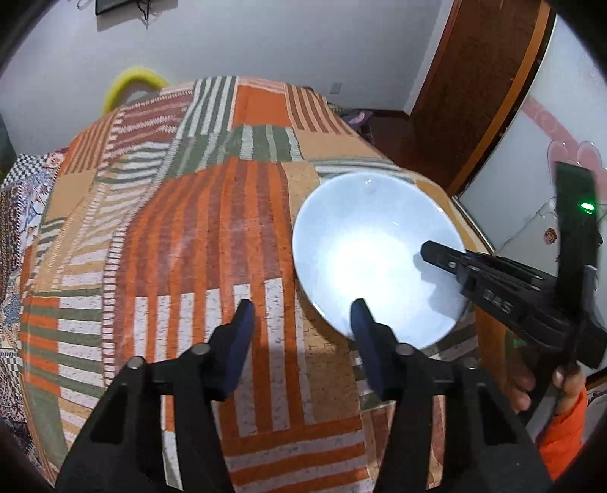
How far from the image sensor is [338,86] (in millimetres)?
1340

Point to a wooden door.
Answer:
(482, 76)

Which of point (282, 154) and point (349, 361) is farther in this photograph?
point (282, 154)

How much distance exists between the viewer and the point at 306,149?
32.4 cm

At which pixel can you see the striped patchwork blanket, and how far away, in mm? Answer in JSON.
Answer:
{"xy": [190, 235], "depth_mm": 183}

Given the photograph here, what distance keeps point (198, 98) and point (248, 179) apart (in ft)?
1.105

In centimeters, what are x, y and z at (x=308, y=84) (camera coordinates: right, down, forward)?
(2.4, -103.2, 124.1)

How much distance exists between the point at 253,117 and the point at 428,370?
1.442 feet

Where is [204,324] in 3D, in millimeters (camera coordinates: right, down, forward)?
(-70, 56, 147)

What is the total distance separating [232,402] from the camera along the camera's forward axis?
117mm

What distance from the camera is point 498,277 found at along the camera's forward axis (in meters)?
0.115

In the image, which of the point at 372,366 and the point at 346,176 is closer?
the point at 372,366

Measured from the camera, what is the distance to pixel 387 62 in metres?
1.256

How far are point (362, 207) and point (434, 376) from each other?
0.514 feet

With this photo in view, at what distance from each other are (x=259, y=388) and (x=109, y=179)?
0.354m

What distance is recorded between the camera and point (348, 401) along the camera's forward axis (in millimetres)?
136

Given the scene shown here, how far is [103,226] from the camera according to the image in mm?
196

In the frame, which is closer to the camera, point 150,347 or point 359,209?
point 150,347

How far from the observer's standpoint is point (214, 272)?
0.548 ft

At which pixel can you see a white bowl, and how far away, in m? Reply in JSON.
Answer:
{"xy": [376, 250], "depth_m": 0.193}
